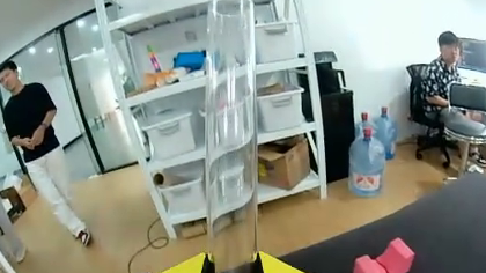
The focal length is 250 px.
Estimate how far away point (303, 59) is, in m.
1.319
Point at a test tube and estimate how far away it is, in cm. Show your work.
Location: (229, 90)
Edges: (206, 192), (256, 192)
Apparent span = 256 − 206 = 50 px
Real span ≈ 2.0 cm
Distance from the camera = focal length × real span / apparent span = 250 × 2.0 / 50 = 10.0 cm
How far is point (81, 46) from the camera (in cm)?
257.8
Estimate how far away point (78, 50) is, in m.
2.584
